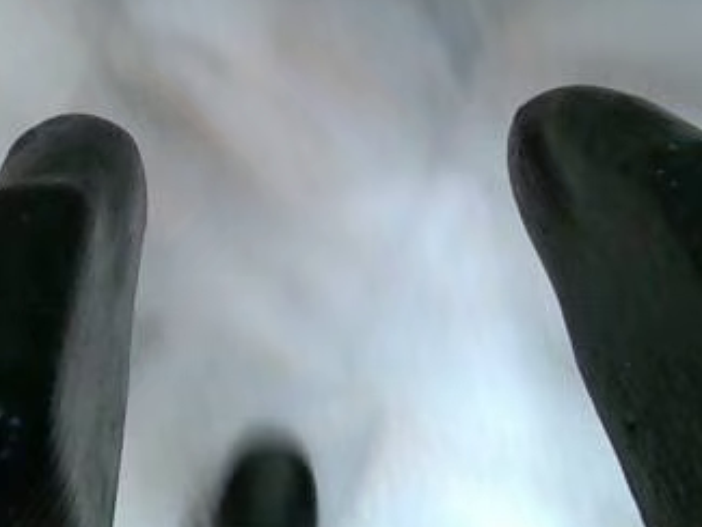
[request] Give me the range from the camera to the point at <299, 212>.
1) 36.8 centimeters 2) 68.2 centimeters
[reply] 2)
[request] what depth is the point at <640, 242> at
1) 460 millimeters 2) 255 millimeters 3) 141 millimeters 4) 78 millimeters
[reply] 4)
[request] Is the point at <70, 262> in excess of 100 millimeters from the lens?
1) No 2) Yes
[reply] 1)
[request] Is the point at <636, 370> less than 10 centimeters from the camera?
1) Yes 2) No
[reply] 1)
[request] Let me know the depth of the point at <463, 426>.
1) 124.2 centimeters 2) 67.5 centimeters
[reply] 2)
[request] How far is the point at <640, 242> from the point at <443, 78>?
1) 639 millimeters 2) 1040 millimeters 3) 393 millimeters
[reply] 1)
